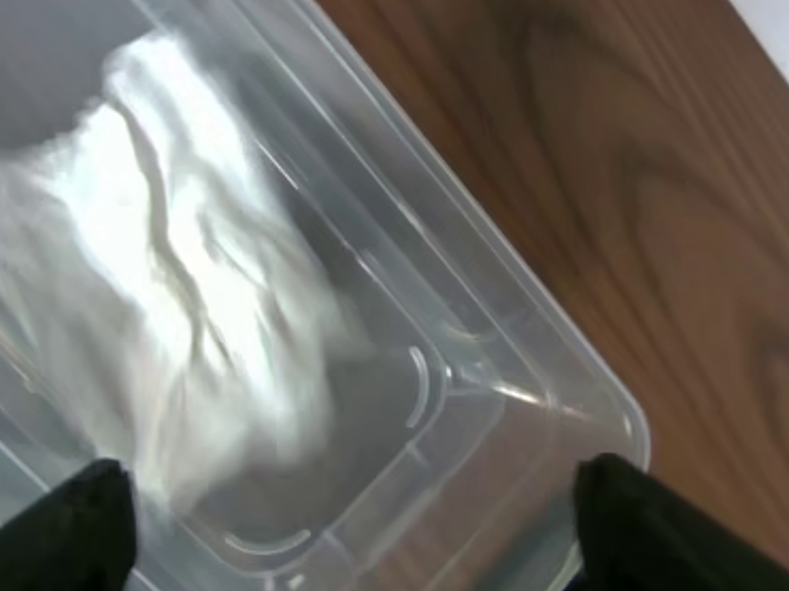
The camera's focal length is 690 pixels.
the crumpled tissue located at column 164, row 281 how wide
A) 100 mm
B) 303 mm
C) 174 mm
A)
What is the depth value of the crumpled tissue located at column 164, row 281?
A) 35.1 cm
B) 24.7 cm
B)
